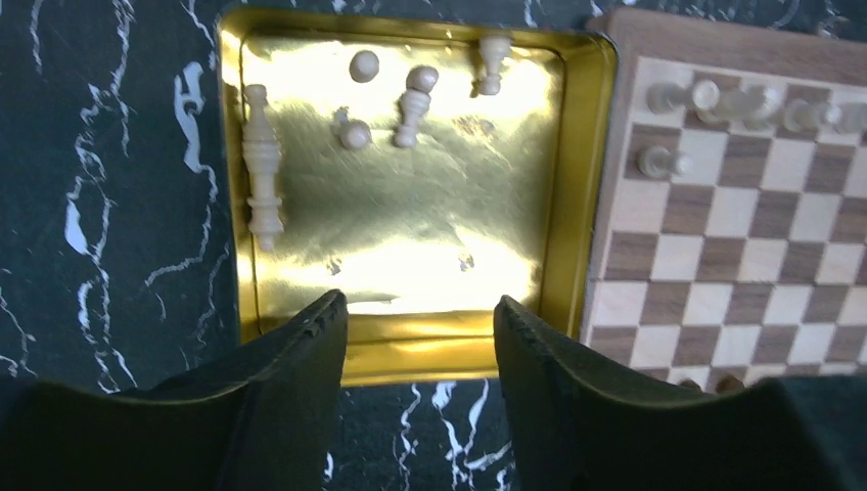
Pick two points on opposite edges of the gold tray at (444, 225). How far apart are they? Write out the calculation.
Real size ≈ 17.3 cm
Edges: (231, 191), (592, 218)
Size in pixels = √((592 - 231)² + (218 - 191)²) = 362 px
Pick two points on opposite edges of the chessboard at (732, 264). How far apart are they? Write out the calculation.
Real size ≈ 19.7 cm
Edges: (721, 378), (752, 60)
Size in pixels = √((752 - 721)² + (378 - 60)²) = 320 px
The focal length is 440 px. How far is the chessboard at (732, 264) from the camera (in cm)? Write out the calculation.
Depth = focal length × real size / size in pixels = 440 × 19.7 / 320 = 27.1 cm
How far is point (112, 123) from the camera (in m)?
0.21
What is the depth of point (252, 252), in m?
0.23
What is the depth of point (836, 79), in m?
0.25
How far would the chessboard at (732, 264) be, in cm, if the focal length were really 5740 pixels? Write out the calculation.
Depth = focal length × real size / size in pixels = 5740 × 19.7 / 320 = 353.4 cm
